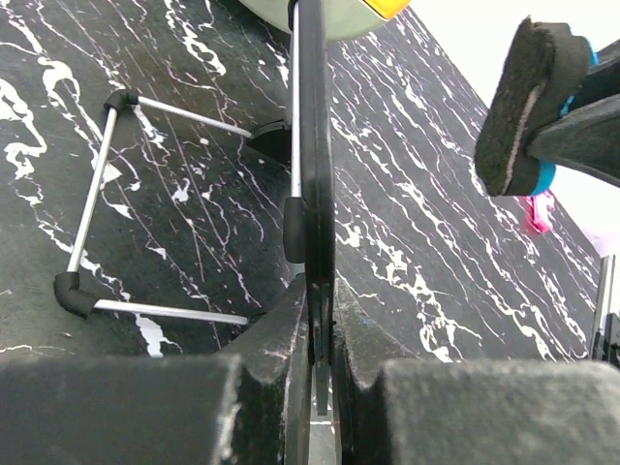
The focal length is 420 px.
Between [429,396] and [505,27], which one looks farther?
[505,27]

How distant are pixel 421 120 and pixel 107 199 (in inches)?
16.82

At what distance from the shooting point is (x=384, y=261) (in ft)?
1.237

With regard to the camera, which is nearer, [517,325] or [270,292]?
[270,292]

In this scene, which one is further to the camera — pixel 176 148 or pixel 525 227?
pixel 525 227

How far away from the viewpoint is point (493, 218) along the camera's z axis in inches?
21.67

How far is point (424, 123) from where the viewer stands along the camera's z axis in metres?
0.559

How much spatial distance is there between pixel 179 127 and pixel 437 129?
383mm

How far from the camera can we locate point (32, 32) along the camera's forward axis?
0.280m

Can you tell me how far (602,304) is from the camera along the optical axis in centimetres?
63.0

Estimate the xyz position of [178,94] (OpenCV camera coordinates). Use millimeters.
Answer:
(-101, -107, 328)

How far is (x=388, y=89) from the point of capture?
1.785ft

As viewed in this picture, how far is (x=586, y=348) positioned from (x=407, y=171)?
1.129 feet

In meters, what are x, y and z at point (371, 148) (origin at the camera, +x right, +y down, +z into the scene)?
(0.067, -0.091, 0.453)

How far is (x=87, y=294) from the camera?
0.731 feet

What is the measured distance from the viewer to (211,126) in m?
0.333

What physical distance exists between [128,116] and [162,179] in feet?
0.170

